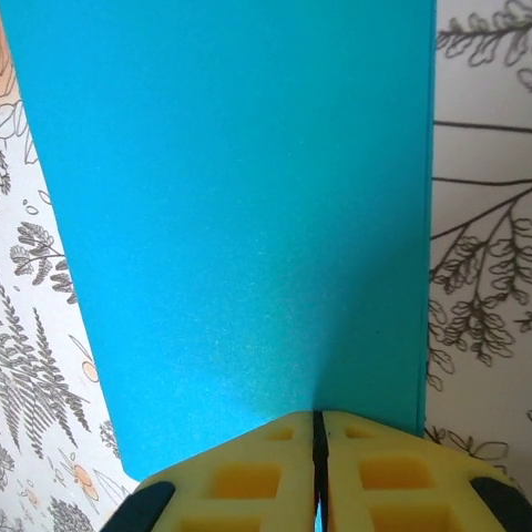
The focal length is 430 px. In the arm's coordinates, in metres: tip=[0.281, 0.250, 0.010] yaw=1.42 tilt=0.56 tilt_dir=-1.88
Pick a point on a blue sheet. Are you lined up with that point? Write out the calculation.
Blue sheet: at (235, 200)
Going straight down, the gripper lands at: (321, 430)
Offset right in the picture ≈ -0.018 m
Offset up in the picture ≈ 0.049 m
Picture right, in the arm's axes = (cos(yaw), sin(yaw)) = (cos(1.42), sin(1.42)) = (0.150, 0.989)
Picture up, in the arm's axes = (-sin(yaw), cos(yaw)) = (-0.989, 0.150)
Move = offset right × picture right + offset up × picture up = -0.018 × (0.150, 0.989) + 0.049 × (-0.989, 0.150) = (-0.051, -0.010) m
Goal = tip + move = (0.281, 0.250) + (-0.051, -0.010) = (0.230, 0.240) m
Distance to move = √((-0.051)² + (-0.010)²) = 0.052 m
Lined up (within 0.02 m)? 0.052 ≥ 0.02, so no
